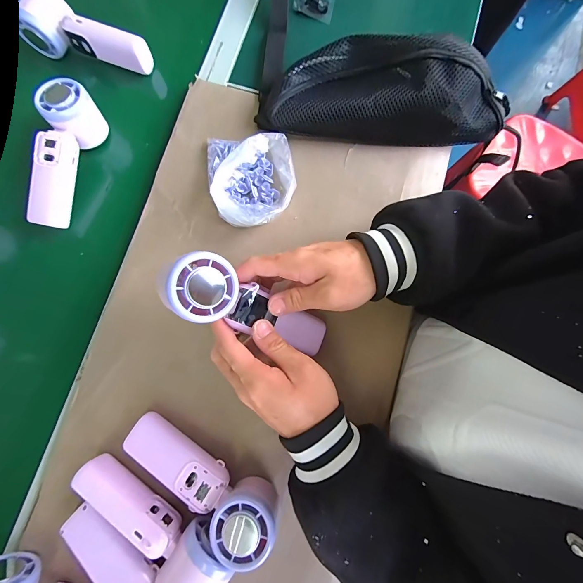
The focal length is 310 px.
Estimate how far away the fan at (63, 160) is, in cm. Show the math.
Opposite edges: (72, 78), (61, 229)
Physical size ≈ 17.7 cm
Size in pixels = √((72 - 61)² + (229 - 78)²) = 151 px
Depth = focal length · physical size / size in pixels = 310 · 17.7 / 151 = 36.3 cm
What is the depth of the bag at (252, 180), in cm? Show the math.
Opposite edges: (252, 135), (252, 226)
Physical size ≈ 10.6 cm
Size in pixels = 226 - 135 = 91 px
Depth = focal length · physical size / size in pixels = 310 · 10.6 / 91 = 36.1 cm
